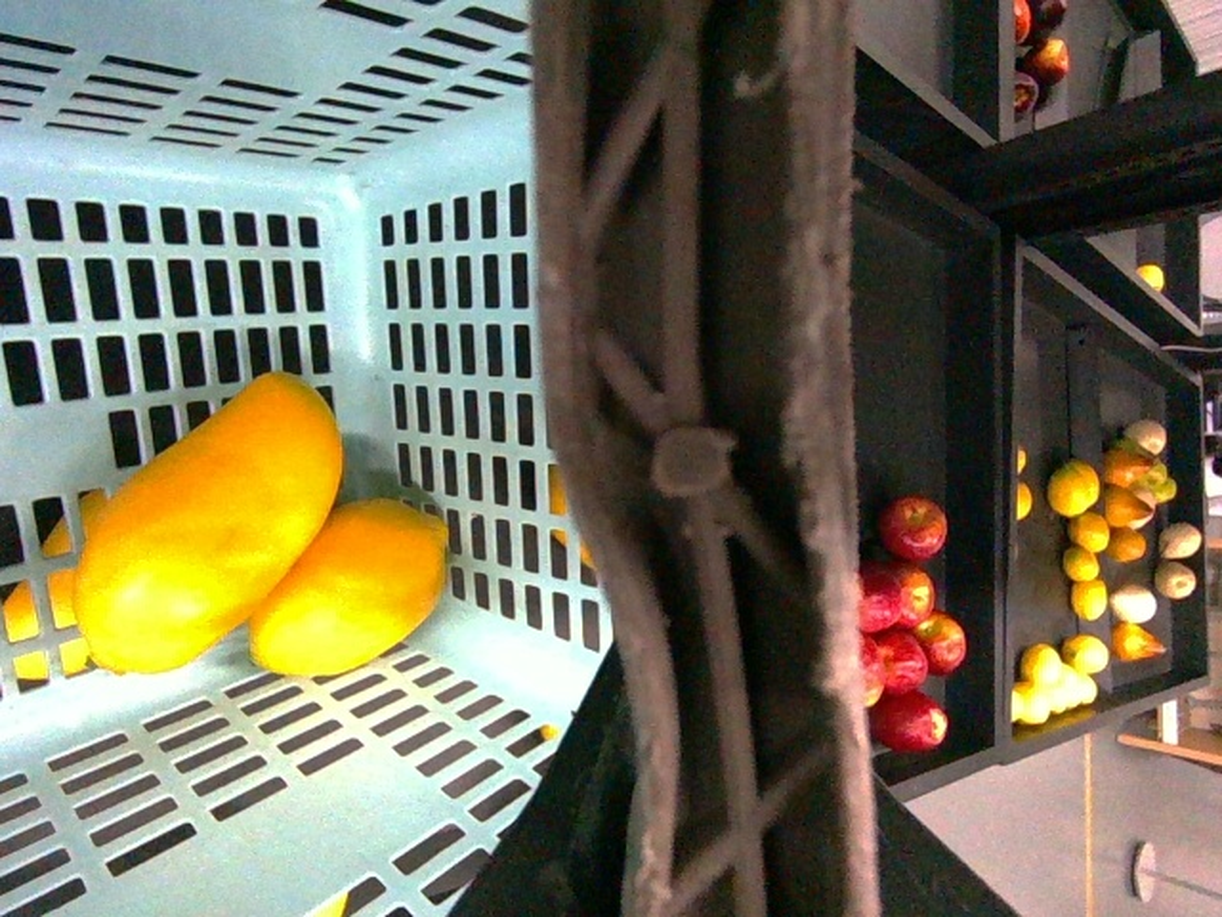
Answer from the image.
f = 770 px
From this photo, how wide is the mango at <207, 526> (cm)? No need to be exact.
Answer: 6 cm.
I need the actual distance from the mango at <207, 526> to the basket at <191, 765>, not the on-screen one.
(1) 8 cm
(2) 6 cm
Answer: 1
Give the depth of the basket at <191, 765> relative to the camera.
(1) 111 cm
(2) 25 cm
(3) 68 cm
(4) 42 cm
Answer: 2
